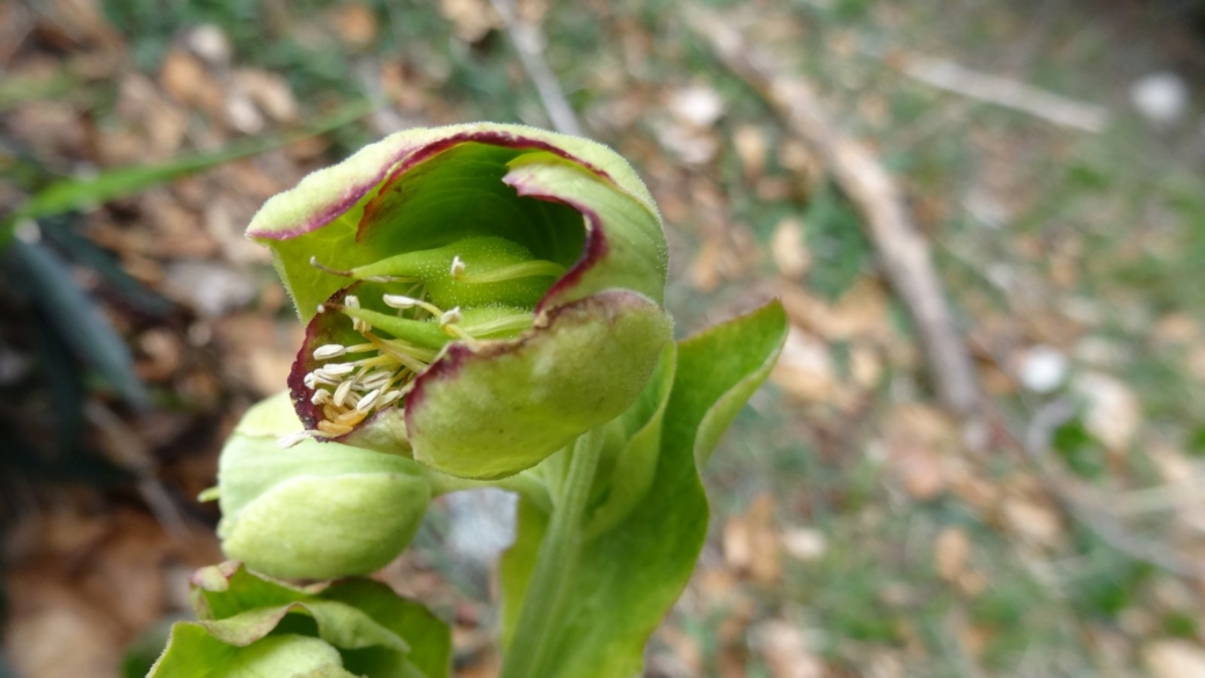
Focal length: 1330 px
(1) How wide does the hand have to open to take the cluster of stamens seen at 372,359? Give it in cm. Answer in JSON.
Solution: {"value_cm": 0.9}
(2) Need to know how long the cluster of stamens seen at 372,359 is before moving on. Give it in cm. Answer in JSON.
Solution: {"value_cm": 1.5}
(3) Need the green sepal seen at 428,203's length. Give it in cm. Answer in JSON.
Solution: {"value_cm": 2.2}
